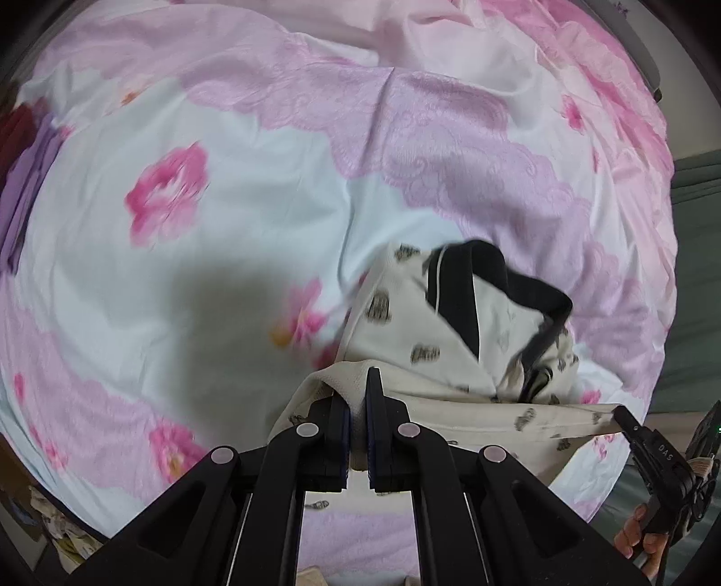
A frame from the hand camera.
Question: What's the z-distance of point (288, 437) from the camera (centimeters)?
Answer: 7.3 centimeters.

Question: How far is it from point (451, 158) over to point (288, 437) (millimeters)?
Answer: 203 millimeters.

